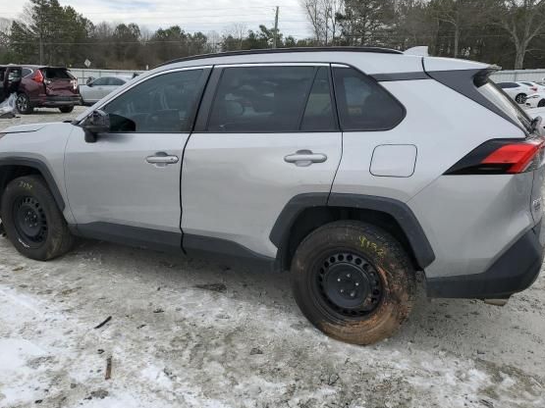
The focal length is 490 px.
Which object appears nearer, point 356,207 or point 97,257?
point 356,207

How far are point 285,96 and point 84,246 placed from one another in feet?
8.54

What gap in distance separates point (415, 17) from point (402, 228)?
5687cm

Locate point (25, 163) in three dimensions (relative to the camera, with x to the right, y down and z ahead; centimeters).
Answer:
(-203, -33, 401)

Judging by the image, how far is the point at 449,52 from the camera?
186ft

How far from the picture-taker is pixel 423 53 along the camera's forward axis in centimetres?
301

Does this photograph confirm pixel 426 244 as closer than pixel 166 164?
Yes

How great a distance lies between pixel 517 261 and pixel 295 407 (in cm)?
137

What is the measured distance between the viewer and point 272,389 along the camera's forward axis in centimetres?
256

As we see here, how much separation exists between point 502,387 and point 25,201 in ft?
12.6

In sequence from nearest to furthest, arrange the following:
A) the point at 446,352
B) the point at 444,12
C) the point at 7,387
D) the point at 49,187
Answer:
the point at 7,387 < the point at 446,352 < the point at 49,187 < the point at 444,12

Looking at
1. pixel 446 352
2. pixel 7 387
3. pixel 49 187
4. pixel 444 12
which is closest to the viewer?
pixel 7 387

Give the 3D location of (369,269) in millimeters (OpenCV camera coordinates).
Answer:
(559, 376, 2825)

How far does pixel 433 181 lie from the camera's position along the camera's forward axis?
2.55 meters

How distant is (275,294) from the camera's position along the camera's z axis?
145 inches

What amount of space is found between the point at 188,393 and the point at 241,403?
28 centimetres

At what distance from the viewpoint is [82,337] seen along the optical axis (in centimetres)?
299

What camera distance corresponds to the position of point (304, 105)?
9.78ft

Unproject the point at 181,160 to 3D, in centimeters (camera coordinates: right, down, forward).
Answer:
(-61, -29, 325)

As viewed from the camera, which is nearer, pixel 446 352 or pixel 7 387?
pixel 7 387

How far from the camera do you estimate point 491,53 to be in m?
56.1

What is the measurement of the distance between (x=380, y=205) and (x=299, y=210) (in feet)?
1.57

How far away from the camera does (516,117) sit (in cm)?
275
